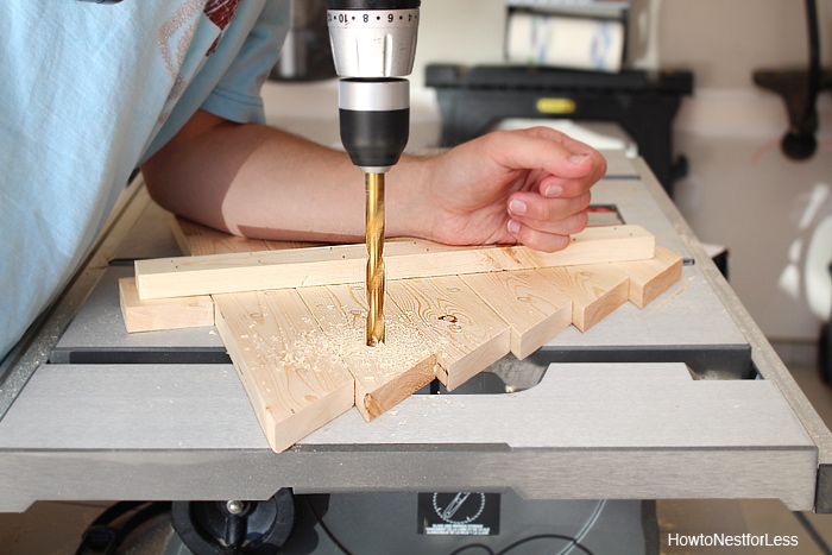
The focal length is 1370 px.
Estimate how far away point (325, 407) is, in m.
0.788
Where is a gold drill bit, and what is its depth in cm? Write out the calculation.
Position in the image: (374, 257)
Edge pixels: (374, 174), (374, 345)
Span in the image = 345 − 174 = 171 px
True span ≈ 10.1 cm
Depth = focal length × true span / span in the image = 1370 × 10.1 / 171 = 80.9 cm
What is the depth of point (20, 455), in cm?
77.2
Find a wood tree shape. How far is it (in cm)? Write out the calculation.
Position in the image: (424, 313)
Edge pixels: (130, 327), (676, 279)
Span in the image = √((676 − 130)² + (327 − 279)²) = 548 px
True span ≈ 35.9 cm
Depth = focal length × true span / span in the image = 1370 × 35.9 / 548 = 89.8 cm
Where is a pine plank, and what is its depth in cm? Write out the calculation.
Position in the image: (396, 262)
Edge pixels: (136, 276), (653, 244)
Span in the image = √((653 − 136)² + (276 − 244)²) = 518 px
True span ≈ 35.4 cm
Depth = focal length × true span / span in the image = 1370 × 35.4 / 518 = 93.6 cm
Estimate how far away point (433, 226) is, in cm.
99.2
